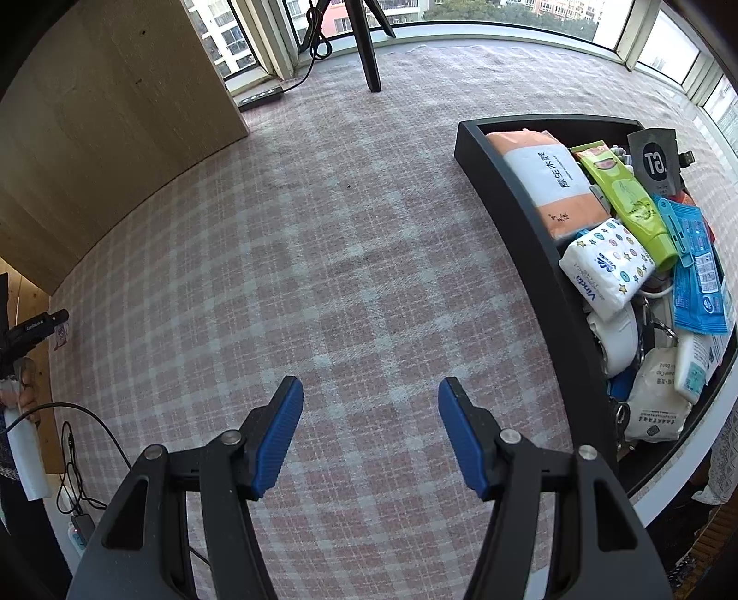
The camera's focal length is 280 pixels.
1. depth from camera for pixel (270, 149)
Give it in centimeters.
28.7
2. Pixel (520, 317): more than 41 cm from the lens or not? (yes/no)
no
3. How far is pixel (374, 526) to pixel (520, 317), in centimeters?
21.3
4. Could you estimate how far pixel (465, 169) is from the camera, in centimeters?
24.7
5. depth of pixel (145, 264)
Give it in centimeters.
27.3
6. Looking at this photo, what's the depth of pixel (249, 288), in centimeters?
24.6
